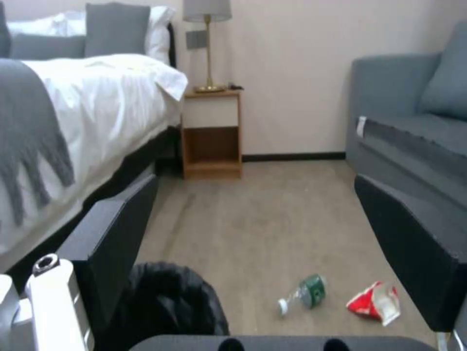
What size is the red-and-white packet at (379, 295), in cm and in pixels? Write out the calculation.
True size ≈ 9.7 cm
Edges: (370, 316), (385, 283)
Apparent size = √((385 - 370)² + (316 - 283)²) = 36 px
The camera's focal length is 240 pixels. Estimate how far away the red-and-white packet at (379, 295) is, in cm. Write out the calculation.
Depth = focal length × true size / apparent size = 240 × 9.7 / 36 = 64.7 cm
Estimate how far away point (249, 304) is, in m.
0.74
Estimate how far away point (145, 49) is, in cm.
155.1
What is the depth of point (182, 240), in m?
1.04
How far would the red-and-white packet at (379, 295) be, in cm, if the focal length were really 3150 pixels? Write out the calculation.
Depth = focal length × true size / apparent size = 3150 × 9.7 / 36 = 848.7 cm
